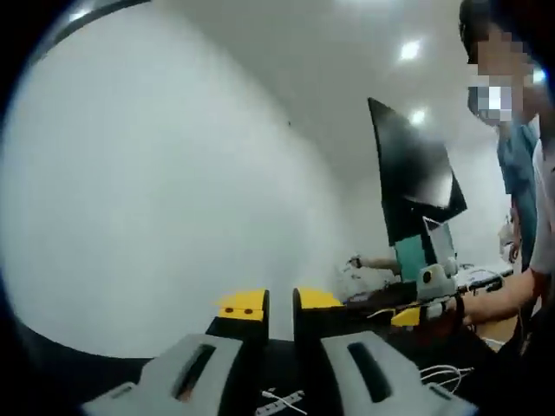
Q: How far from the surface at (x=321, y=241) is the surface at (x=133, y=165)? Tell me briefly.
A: Roughly 123cm in a straight line.
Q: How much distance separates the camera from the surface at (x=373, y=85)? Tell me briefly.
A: Maybe 133cm.
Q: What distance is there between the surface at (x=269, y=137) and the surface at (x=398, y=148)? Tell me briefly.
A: 84cm or so.
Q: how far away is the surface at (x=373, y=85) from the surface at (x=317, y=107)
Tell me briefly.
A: Around 64cm.
